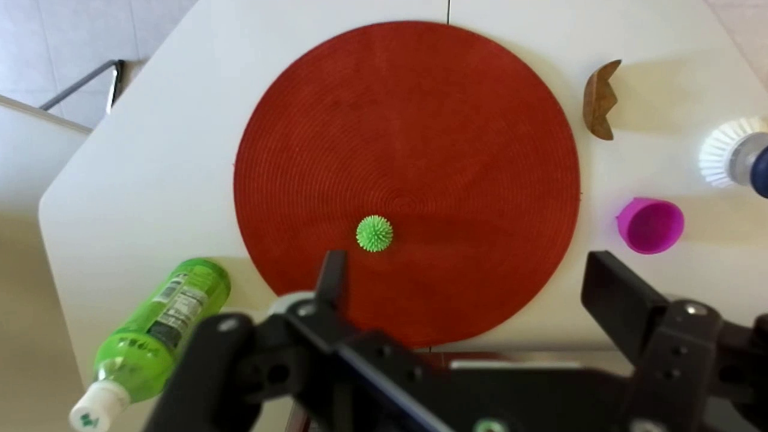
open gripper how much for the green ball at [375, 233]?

approximately 39 mm

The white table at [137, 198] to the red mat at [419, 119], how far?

approximately 324 mm

